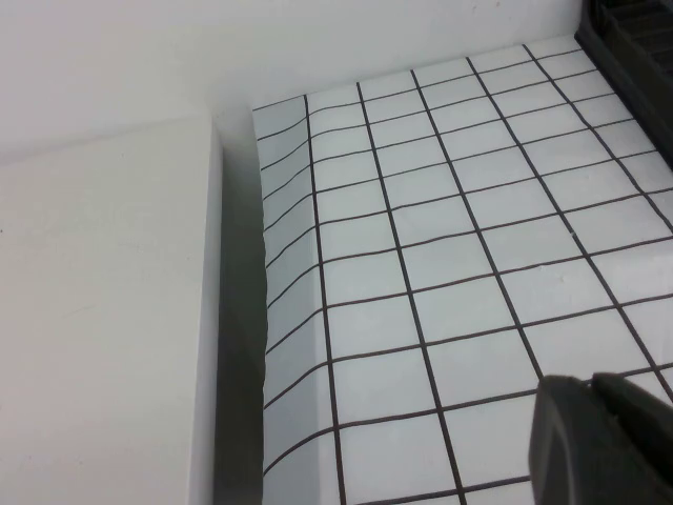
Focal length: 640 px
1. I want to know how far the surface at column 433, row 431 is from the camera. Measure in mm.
316
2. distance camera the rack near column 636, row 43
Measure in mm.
481
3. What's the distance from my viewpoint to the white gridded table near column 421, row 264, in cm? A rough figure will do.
39
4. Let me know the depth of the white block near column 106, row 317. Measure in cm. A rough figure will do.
40
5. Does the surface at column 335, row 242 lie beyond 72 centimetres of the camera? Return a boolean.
false
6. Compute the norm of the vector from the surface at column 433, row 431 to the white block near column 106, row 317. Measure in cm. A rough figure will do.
21
